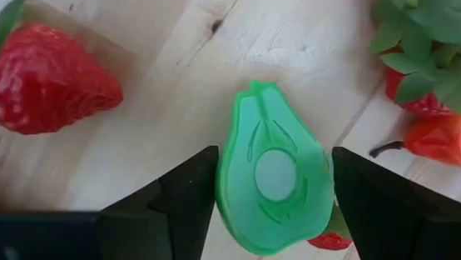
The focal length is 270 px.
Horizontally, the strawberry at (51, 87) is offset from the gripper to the left.
